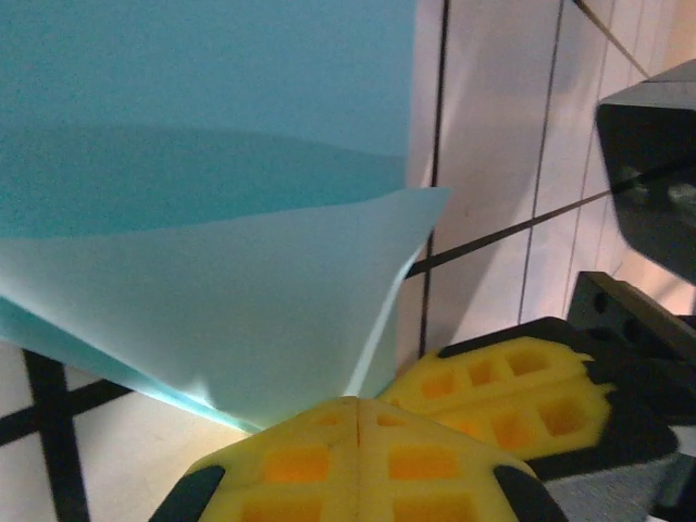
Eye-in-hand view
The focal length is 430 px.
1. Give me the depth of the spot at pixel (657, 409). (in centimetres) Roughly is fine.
approximately 9 centimetres
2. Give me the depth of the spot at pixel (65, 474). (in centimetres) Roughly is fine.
approximately 6 centimetres
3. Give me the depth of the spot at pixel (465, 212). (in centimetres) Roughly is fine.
approximately 15 centimetres
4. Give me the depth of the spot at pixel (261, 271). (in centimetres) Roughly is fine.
approximately 7 centimetres
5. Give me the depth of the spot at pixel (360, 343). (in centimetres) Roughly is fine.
approximately 10 centimetres
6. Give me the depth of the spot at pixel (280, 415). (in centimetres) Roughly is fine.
approximately 8 centimetres
